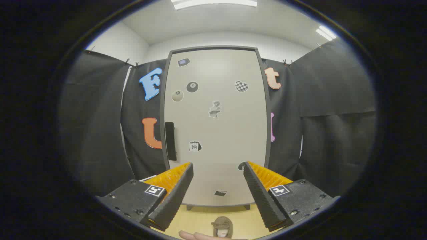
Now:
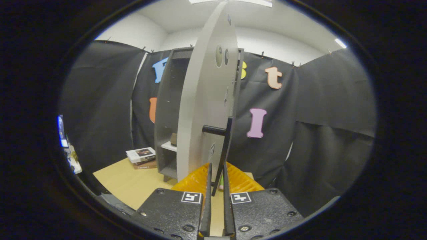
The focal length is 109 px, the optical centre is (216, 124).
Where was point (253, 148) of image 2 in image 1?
hidden
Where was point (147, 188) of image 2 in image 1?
hidden
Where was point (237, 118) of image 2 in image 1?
hidden
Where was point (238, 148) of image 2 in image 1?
hidden
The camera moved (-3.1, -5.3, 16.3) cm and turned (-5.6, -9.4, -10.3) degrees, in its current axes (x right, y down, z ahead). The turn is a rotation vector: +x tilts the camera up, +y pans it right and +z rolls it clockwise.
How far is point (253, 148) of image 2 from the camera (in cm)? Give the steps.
Match in image 1: hidden, so can't triangulate
Depth: about 100.9 cm
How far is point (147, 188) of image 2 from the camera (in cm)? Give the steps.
Match in image 1: hidden, so can't triangulate
Depth: about 47.9 cm
